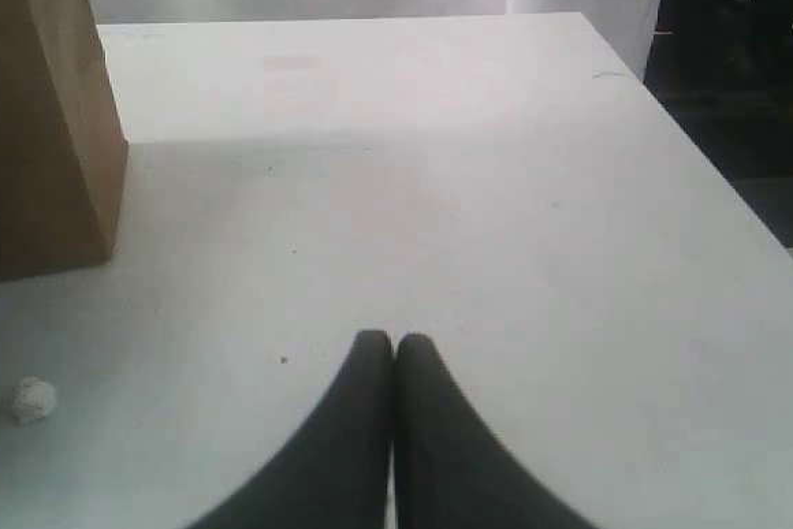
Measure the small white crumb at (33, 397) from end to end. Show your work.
True size ~ 1.9 cm
Opposite edges: (33, 377), (33, 420)
Apparent size = 420 - 377 = 43 px
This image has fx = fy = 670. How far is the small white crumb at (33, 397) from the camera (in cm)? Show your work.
Depth = focal length * true size / apparent size = 670 * 1.9 / 43 = 29.6 cm
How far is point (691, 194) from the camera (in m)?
0.45
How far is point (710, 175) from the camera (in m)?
0.47
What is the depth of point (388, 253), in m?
0.41
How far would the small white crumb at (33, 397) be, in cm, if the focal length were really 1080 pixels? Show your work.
Depth = focal length * true size / apparent size = 1080 * 1.9 / 43 = 47.7 cm
